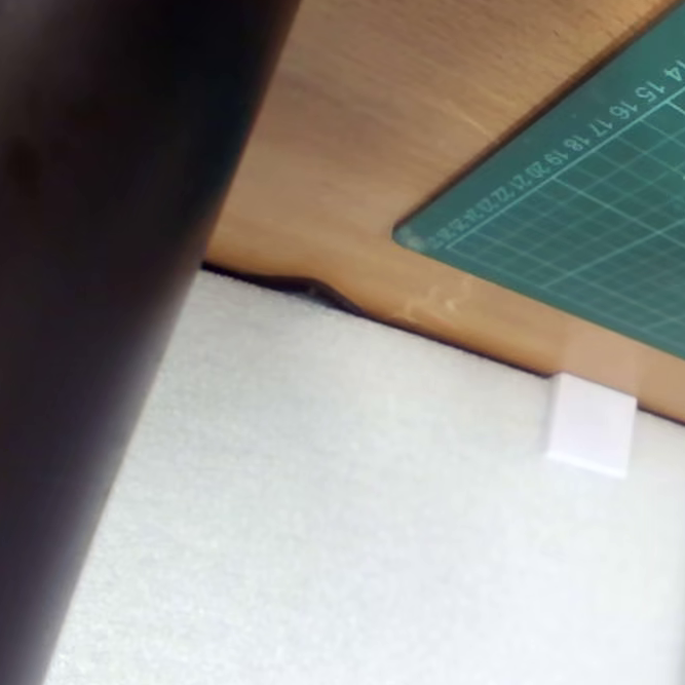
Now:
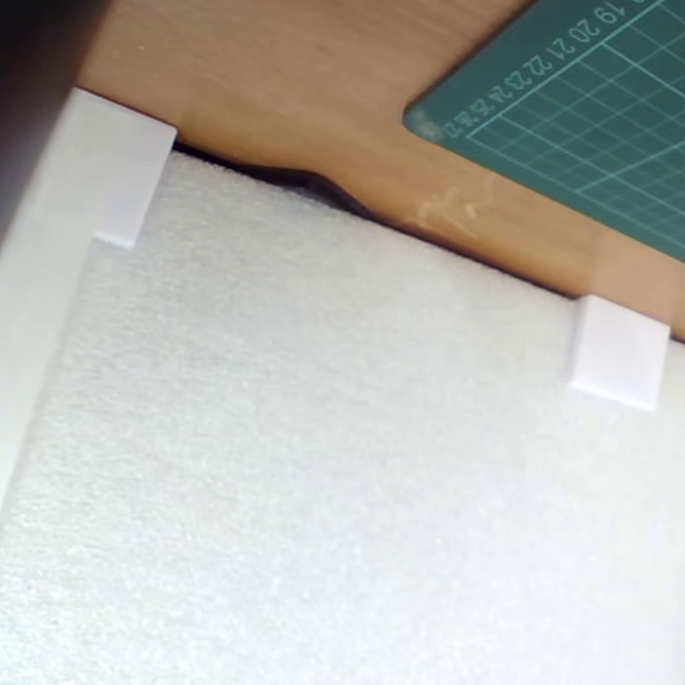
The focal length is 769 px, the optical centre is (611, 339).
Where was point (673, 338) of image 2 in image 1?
[640, 409]
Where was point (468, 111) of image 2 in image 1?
[447, 228]
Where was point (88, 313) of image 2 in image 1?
hidden
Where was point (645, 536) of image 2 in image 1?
[622, 596]
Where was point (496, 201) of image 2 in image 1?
[473, 297]
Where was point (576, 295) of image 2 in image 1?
[549, 374]
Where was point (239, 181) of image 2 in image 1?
[246, 289]
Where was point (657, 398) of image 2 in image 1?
[627, 465]
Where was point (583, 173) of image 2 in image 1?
[546, 272]
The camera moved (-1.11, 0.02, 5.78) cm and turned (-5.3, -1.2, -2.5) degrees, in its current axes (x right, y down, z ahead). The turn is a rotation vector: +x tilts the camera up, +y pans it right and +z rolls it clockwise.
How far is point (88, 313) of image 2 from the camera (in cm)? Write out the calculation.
Same point in image 1: hidden, so can't triangulate
Depth by eye ≈ 38.1 cm
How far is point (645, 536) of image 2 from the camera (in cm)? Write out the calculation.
Same point in image 1: (622, 596)
Lens distortion: small
With the camera's turn undone = (622, 596) rotated by (5.3, 1.2, 2.5) degrees = (628, 520)
Shift in x = 628 - 645 = -17 px
Pixels from centre = 628 - 611 = 17 px
Depth = (focal length × move right - pixels from centre × move ahead) / shift = (769 × (-1.11) - 17 × 5.78) / (-17) = (-853.59 - 98.26) / (-17) = -951.85 / (-17) = 56.0 cm
